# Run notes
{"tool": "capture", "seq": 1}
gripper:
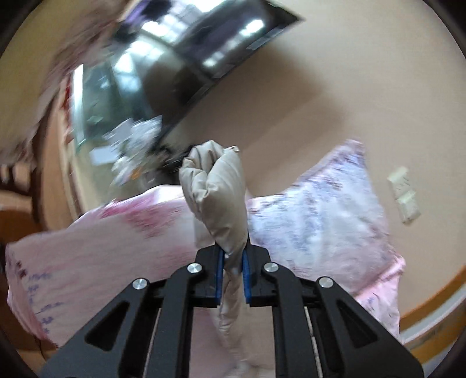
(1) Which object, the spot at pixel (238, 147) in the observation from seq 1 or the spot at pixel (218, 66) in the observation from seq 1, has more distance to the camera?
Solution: the spot at pixel (238, 147) in the observation from seq 1
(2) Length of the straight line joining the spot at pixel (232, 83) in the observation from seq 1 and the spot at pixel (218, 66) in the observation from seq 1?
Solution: 173 millimeters
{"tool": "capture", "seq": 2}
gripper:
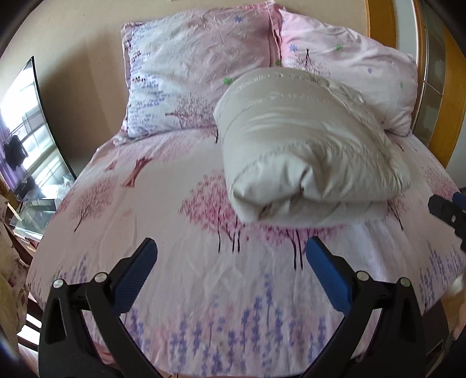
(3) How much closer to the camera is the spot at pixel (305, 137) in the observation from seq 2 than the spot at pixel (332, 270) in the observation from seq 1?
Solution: 304 millimeters
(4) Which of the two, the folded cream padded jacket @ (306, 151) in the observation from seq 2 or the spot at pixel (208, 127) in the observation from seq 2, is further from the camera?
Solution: the spot at pixel (208, 127) in the observation from seq 2
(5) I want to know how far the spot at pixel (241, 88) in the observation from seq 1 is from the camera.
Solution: 622 millimeters
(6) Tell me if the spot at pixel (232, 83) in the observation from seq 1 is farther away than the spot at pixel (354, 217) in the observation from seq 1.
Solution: yes
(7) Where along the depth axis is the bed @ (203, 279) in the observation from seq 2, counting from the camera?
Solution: 185 millimeters
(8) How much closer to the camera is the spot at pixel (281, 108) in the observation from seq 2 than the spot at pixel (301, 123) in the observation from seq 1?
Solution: 388 millimeters
